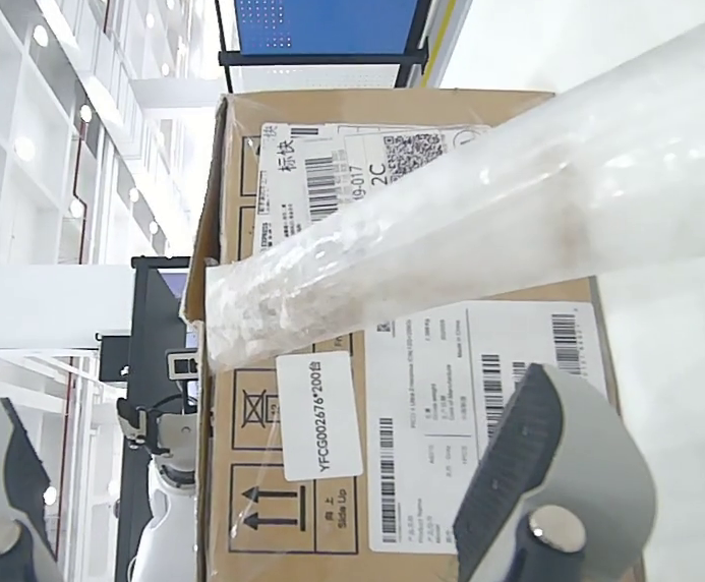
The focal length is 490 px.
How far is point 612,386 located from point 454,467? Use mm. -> 74 mm
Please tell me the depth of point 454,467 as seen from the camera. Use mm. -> 186 mm
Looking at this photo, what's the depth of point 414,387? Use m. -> 0.194 m
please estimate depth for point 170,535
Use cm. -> 50.9 cm
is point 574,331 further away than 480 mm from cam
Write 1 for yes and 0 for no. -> 0
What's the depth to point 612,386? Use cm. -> 20.5 cm
